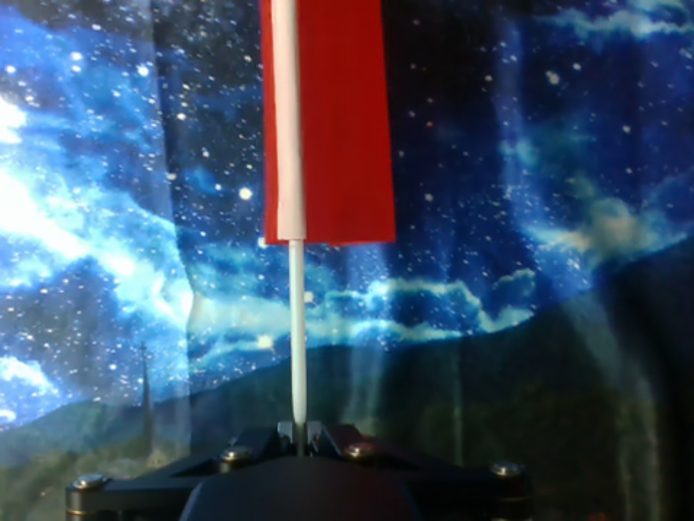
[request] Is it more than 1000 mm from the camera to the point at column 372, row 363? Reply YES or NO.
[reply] NO
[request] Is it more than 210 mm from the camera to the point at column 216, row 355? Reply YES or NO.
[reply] YES
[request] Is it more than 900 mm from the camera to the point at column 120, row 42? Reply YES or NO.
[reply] NO
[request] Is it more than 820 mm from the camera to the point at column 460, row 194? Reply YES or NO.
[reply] NO
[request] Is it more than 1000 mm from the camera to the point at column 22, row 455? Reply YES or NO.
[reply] NO
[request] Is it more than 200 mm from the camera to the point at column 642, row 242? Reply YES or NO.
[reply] YES
